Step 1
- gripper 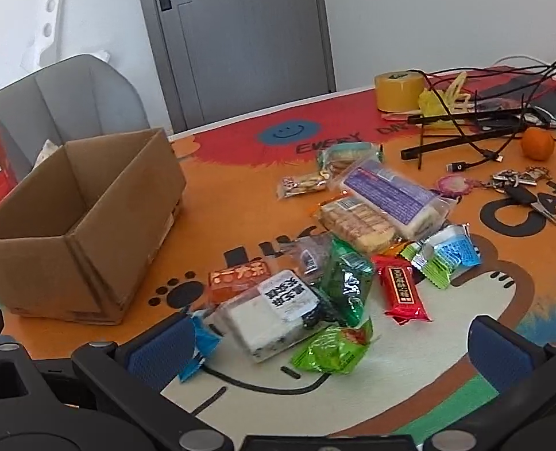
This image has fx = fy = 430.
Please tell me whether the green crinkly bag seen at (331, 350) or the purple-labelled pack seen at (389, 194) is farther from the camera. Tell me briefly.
The purple-labelled pack sits farther back.

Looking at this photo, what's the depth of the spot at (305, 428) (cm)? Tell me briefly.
Close to 24.4 cm.

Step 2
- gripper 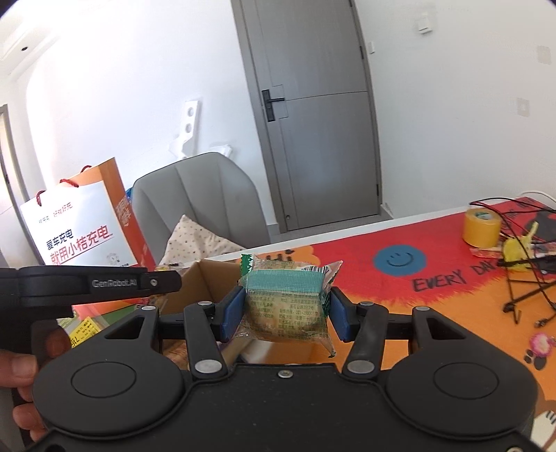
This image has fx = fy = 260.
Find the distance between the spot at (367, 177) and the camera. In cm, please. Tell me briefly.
Around 192.6 cm.

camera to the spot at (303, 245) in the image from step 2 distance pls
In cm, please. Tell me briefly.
Looks like 50.8 cm.

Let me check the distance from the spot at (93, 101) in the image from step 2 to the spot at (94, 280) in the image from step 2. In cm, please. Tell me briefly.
The distance is about 223.6 cm.

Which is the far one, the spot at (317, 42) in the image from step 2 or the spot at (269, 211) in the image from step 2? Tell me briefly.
My answer is the spot at (269, 211) in the image from step 2.

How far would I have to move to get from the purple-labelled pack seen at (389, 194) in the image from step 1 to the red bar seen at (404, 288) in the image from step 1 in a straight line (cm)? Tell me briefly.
~11.2 cm

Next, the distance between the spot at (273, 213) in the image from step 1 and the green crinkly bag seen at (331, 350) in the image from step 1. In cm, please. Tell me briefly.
About 21.7 cm.

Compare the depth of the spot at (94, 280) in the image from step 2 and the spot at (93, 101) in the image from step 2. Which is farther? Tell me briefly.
The spot at (93, 101) in the image from step 2.

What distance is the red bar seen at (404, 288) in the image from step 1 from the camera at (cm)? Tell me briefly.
Roughly 30.0 cm from the viewpoint.

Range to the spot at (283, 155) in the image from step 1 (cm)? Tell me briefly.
I'd say 56.6 cm.

